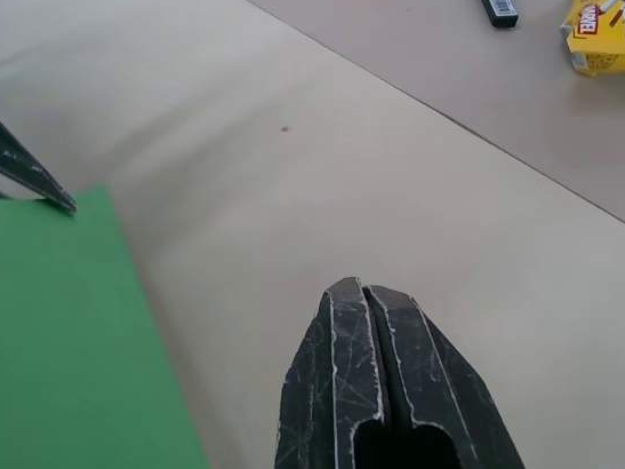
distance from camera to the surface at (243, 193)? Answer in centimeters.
20.3 centimeters
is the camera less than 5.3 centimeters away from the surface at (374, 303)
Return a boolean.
false
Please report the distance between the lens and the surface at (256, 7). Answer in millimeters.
288 millimeters
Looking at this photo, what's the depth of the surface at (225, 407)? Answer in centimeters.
15.1 centimeters
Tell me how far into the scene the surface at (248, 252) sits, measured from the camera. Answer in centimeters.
18.6 centimeters
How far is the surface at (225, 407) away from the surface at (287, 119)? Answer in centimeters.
14.1 centimeters
